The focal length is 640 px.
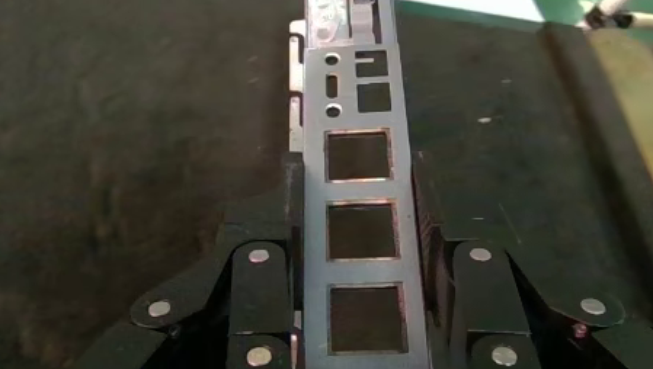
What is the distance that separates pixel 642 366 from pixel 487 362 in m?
0.023

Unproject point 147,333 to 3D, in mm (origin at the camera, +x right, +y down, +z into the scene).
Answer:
(-29, 24, 102)

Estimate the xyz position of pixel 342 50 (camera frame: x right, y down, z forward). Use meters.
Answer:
(0.005, -0.039, 0.183)

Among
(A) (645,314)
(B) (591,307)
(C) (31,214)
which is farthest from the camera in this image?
(A) (645,314)

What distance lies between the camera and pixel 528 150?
241 millimetres

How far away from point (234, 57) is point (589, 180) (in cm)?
14.2

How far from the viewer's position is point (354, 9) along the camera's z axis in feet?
0.636

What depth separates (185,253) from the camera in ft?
0.565

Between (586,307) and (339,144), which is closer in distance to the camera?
(586,307)

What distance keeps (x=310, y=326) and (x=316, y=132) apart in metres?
0.053

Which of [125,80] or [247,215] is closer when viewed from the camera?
[247,215]

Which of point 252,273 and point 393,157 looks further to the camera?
point 393,157

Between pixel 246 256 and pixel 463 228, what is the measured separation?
0.044 metres

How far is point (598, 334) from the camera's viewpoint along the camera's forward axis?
102 millimetres

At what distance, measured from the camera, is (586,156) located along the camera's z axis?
251 mm

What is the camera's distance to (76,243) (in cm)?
16.2

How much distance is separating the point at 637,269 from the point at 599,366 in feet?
0.484

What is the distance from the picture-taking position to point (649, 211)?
24.6 centimetres

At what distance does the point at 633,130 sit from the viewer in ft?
0.867

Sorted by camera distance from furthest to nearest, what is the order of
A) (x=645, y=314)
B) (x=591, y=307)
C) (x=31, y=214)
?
(x=645, y=314)
(x=31, y=214)
(x=591, y=307)

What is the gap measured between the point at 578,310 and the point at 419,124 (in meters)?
0.129

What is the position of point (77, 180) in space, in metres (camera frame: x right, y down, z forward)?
(-0.067, -0.001, 0.169)

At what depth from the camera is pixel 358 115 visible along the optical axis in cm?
17.1
